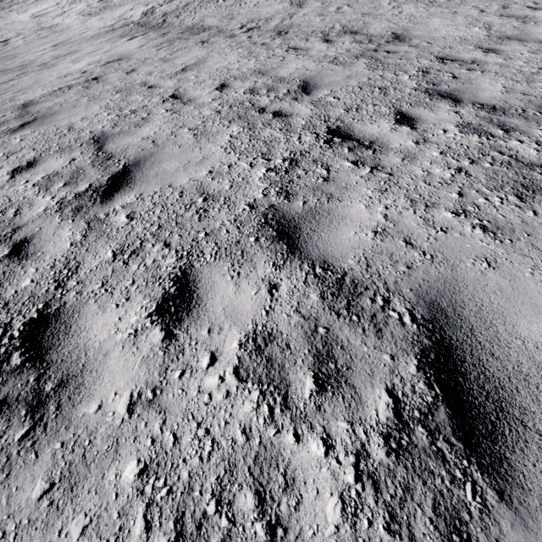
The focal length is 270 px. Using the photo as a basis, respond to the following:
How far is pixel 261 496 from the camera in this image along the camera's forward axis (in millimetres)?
1294

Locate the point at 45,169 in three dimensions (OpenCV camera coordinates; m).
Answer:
(-3.37, -1.51, 4.04)

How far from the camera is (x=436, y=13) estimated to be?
27.7 feet

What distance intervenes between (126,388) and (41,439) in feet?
1.59

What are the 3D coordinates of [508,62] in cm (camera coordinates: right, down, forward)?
(458, -402, 522)

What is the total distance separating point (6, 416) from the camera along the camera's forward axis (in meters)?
1.65

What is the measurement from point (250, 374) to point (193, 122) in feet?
15.3

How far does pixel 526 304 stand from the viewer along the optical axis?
6.00 ft

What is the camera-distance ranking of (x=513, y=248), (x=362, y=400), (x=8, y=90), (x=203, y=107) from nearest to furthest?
(x=362, y=400), (x=513, y=248), (x=203, y=107), (x=8, y=90)

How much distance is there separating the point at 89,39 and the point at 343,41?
13406 mm

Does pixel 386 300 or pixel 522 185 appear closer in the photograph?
pixel 386 300

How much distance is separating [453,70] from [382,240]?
5.22 m

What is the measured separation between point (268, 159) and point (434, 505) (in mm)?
3542

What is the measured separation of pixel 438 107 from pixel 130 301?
16.6ft

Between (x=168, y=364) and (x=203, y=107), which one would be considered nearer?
(x=168, y=364)

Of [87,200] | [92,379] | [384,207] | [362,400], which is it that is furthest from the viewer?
[87,200]

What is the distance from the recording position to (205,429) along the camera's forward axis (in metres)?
1.51

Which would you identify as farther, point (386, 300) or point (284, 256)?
point (284, 256)

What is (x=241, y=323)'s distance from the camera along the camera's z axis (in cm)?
195

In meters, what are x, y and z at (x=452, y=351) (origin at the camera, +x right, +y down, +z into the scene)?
(1.12, 0.49, 1.67)

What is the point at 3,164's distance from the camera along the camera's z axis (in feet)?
14.2

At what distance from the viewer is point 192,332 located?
76.4 inches

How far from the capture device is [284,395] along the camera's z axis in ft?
5.21
